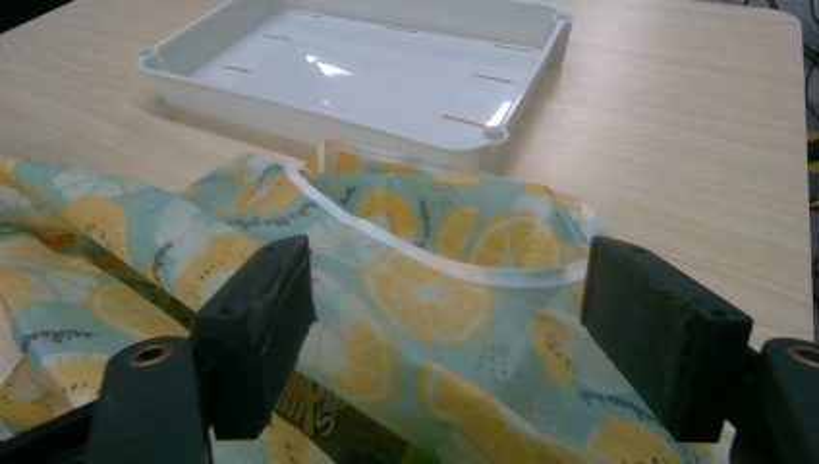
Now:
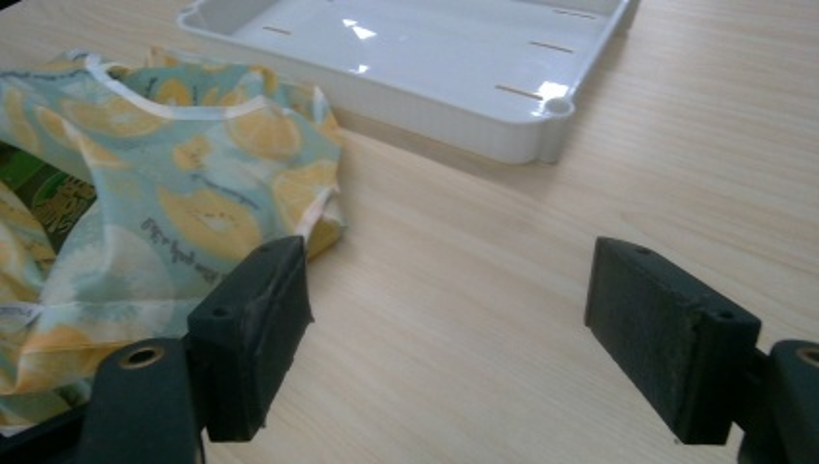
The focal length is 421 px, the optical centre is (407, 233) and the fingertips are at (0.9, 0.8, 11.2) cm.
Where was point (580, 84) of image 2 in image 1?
[515, 112]
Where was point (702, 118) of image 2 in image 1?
[626, 139]
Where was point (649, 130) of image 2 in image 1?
[580, 151]
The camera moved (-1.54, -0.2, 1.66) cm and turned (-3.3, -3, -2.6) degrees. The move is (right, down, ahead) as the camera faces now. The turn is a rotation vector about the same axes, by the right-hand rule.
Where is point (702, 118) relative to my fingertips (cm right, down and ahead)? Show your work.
Match in image 1: (626, 139)
Lens distortion: small
Corrected for the turn = (626, 139) rotated by (3.3, 3, 2.6) degrees = (663, 121)
Shift in x = 663 - 702 = -39 px
Pixels from centre = 663 - 407 = 256 px
Depth = (focal length × move right - pixels from centre × move ahead) / shift = (421 × (-1.54) - 256 × 1.66) / (-39) = (-648.34 - 424.96) / (-39) = -1073.3 / (-39) = 27.5 cm
Right of the camera ≈ 19.5 cm
Down from the camera ≈ -7.5 cm
From the fingertips = (right, down, depth) - fingertips = (19.5, -7.5, 27.5) - (0.9, 0.8, 11.2) = (18.6, -8.3, 16.3) cm
Is that point where the fingertips would close? no
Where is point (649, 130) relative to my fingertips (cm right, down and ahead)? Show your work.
Match in image 1: (580, 151)
Lens distortion: small
Corrected for the turn = (580, 151) rotated by (3.3, 3, 2.6) degrees = (613, 132)
Shift in x = 613 - 649 = -36 px
Pixels from centre = 613 - 407 = 206 px
Depth = (focal length × move right - pixels from centre × move ahead) / shift = (421 × (-1.54) - 206 × 1.66) / (-36) = (-648.34 - 341.96) / (-36) = -990.3 / (-36) = 27.5 cm
Right of the camera ≈ 16.0 cm
Down from the camera ≈ -6.8 cm
From the fingertips = (right, down, depth) - fingertips = (16.0, -6.8, 27.5) - (0.9, 0.8, 11.2) = (15.1, -7.6, 16.3) cm
Is that point where the fingertips would close? no
